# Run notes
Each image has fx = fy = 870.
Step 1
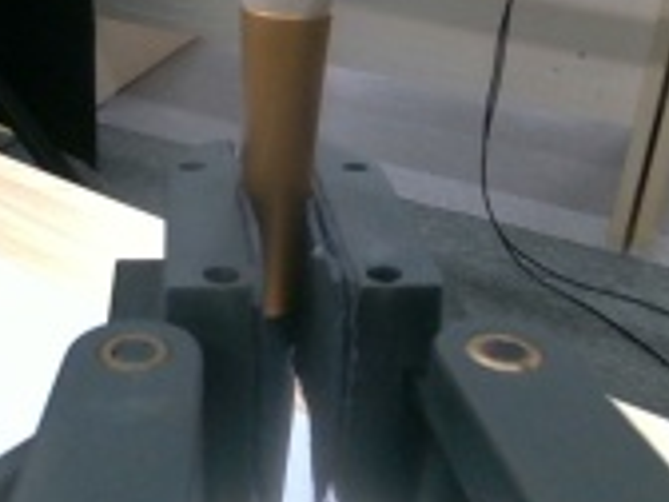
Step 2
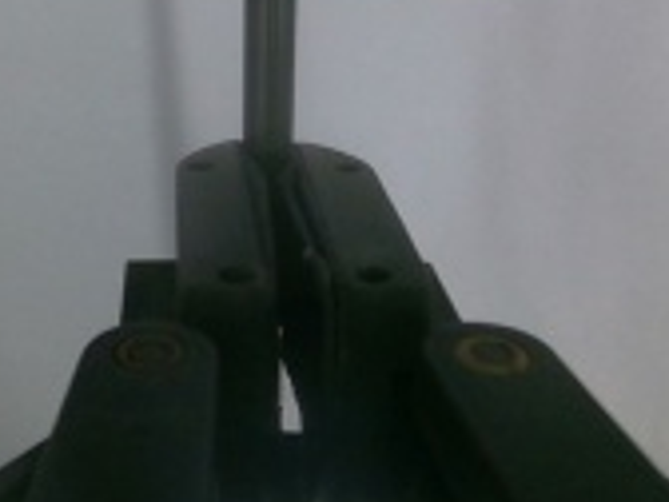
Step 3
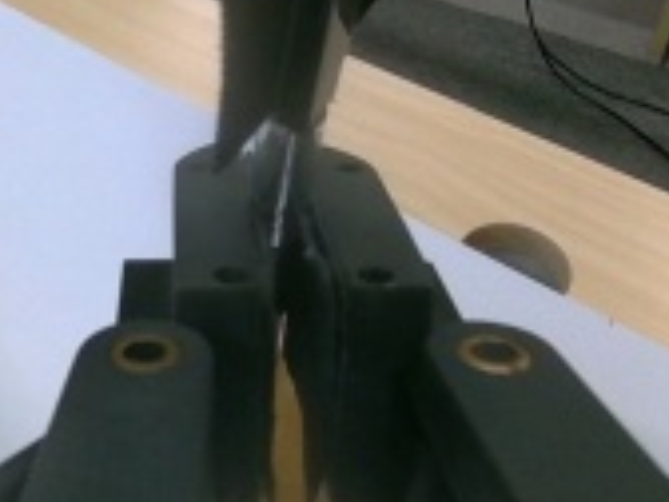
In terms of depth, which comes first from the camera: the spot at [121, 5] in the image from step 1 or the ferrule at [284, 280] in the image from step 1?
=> the ferrule at [284, 280] in the image from step 1
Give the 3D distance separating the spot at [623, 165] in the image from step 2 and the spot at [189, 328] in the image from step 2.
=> 0.14 m
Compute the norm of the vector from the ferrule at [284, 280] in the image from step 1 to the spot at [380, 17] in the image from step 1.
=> 1.48 m
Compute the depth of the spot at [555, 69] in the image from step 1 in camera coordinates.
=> 1.44 m
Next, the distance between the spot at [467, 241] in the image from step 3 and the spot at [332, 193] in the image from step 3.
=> 0.33 m
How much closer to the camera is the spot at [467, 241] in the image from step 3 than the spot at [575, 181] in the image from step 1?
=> 1.28 m
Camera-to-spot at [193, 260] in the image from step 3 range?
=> 0.08 m
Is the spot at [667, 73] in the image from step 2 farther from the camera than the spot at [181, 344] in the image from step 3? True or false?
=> true
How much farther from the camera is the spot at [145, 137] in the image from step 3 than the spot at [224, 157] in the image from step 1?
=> 0.31 m
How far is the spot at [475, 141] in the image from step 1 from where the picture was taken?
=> 1.81 m
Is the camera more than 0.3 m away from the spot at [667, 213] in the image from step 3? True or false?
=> true
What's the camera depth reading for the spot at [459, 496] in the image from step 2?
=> 0.07 m
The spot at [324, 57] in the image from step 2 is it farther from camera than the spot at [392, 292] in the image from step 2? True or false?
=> true
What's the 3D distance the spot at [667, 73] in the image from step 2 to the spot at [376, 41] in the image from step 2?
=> 0.06 m
